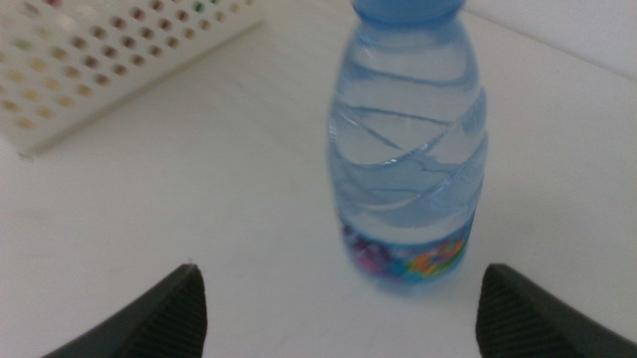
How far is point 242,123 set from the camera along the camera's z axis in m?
0.34

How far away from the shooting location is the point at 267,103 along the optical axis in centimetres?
35.1

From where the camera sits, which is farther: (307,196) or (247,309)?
(307,196)

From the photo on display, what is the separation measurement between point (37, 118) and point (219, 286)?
7.58 inches

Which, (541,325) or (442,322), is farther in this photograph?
(442,322)

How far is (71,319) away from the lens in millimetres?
248

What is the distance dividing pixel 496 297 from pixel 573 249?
0.17 meters

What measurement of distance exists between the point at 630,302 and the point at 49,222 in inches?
13.29

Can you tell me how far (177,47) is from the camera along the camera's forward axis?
370 mm

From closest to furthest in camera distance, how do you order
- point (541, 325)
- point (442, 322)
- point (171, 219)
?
point (541, 325) → point (442, 322) → point (171, 219)

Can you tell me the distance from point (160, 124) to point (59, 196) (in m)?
0.09

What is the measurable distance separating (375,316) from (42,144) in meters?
0.28

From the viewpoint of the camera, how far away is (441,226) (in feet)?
0.60

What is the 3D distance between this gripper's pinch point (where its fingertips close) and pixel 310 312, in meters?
0.12

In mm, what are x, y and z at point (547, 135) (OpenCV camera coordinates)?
(158, -31, 302)

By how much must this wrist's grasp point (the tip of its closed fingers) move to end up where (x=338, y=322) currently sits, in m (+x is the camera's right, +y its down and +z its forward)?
(0.007, 0.041, 0.113)

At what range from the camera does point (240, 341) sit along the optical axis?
0.23 meters

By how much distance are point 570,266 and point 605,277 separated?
0.055 feet

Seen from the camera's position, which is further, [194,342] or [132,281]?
[132,281]

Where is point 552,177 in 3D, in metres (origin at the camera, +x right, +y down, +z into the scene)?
(0.148, -0.002, 0.278)

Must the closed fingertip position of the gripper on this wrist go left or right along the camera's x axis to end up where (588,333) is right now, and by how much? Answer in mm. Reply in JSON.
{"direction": "right", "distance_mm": 43}

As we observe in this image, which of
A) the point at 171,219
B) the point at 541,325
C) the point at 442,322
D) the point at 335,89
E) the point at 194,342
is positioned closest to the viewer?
the point at 541,325

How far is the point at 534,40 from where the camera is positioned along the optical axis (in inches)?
14.22

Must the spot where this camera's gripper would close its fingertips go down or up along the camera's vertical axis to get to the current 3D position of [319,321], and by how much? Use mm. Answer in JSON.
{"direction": "down", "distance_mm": 40}

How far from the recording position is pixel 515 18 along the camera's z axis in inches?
14.27

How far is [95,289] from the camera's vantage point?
25.8 cm

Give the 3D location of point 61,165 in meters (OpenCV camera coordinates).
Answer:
(-0.181, -0.011, 0.326)
